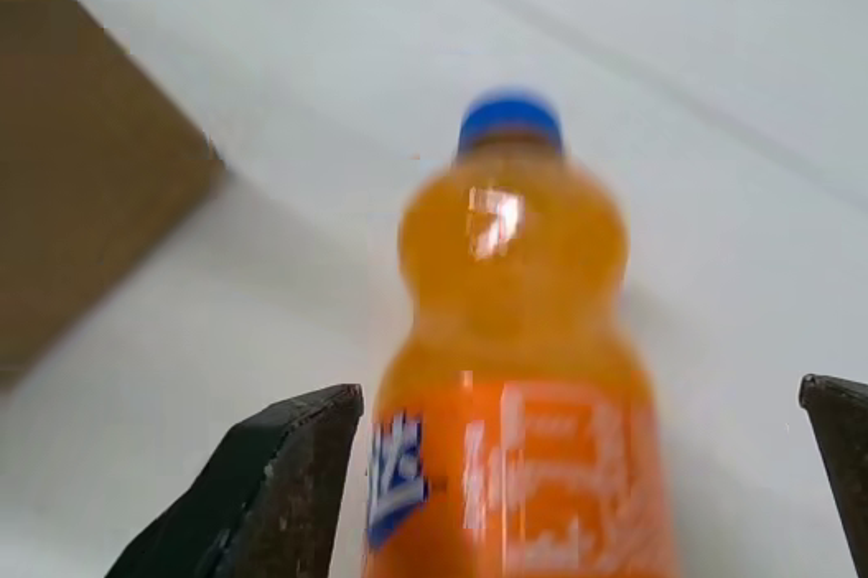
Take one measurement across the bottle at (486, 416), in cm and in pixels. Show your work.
Real span ≈ 5.4 cm
Edge pixels: (374, 416), (653, 416)
Span in pixels = 653 − 374 = 279 px
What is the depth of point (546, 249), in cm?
13.3
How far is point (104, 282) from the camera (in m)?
0.161
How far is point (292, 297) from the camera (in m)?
0.166
